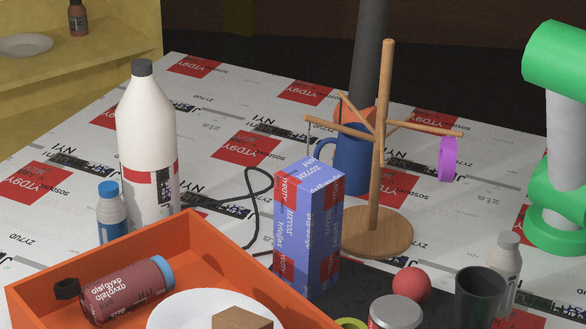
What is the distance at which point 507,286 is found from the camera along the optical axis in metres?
1.15

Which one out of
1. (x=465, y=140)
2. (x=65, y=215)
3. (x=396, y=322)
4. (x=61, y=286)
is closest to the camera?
(x=396, y=322)

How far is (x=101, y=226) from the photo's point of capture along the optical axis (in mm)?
1218

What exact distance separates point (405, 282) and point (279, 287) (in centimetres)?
18.5

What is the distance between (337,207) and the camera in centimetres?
114.6

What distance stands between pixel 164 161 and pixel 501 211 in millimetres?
595

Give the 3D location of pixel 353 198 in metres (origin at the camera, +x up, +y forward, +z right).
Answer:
(-0.060, 1.431, 0.106)

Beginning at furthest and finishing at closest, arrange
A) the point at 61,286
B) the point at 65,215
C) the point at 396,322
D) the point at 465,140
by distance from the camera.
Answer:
the point at 465,140 > the point at 65,215 > the point at 61,286 > the point at 396,322

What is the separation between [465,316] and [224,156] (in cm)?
61.1

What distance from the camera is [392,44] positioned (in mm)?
1155

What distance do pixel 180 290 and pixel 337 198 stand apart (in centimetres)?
27.5

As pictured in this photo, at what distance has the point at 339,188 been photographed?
1.13 meters

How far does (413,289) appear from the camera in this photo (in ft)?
3.79

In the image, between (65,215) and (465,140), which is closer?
(65,215)

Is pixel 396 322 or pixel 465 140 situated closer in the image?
pixel 396 322

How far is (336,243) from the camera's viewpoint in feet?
3.88

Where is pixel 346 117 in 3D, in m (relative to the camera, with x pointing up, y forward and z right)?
(0.083, 1.440, 0.096)

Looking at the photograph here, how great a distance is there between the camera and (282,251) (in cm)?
117.9

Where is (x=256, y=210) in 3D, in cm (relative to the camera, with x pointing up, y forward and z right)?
(-7.8, 138.2, -6.2)

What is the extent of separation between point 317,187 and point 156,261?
0.857 ft

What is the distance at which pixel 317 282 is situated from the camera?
118.6 centimetres

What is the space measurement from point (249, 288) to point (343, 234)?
21.2 cm
